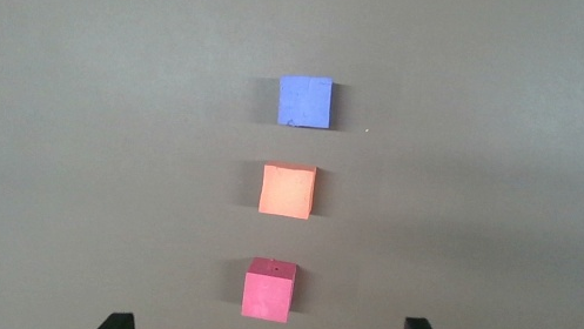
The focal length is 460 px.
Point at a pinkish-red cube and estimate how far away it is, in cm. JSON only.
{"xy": [269, 277], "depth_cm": 57.8}
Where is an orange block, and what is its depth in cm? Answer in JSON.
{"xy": [288, 182], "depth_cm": 56.1}
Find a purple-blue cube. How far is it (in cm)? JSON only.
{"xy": [303, 95], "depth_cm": 54.5}
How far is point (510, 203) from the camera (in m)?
0.601
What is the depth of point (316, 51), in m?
0.594
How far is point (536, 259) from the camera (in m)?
0.607
